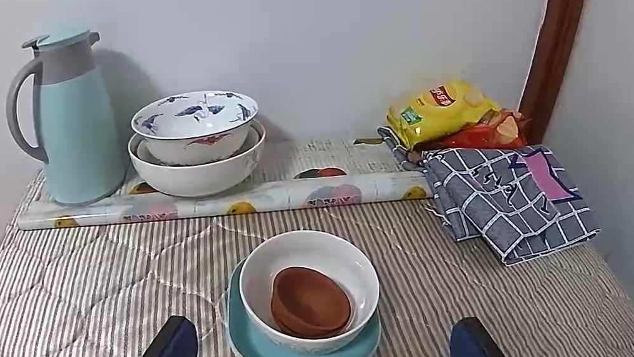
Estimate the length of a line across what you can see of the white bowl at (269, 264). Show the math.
Actual size ≈ 12.1 cm
Edges: (255, 248), (360, 330)
Size in the image = √((360 − 255)² + (330 − 248)²) = 133 px
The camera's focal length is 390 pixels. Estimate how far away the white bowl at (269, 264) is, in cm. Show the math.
Depth = focal length × actual size / size in the image = 390 × 12.1 / 133 = 35.5 cm
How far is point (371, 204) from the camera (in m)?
0.547
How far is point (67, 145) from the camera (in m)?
0.427
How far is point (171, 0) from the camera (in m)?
0.475
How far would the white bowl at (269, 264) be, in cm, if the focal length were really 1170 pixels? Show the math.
Depth = focal length × actual size / size in the image = 1170 × 12.1 / 133 = 106.4 cm
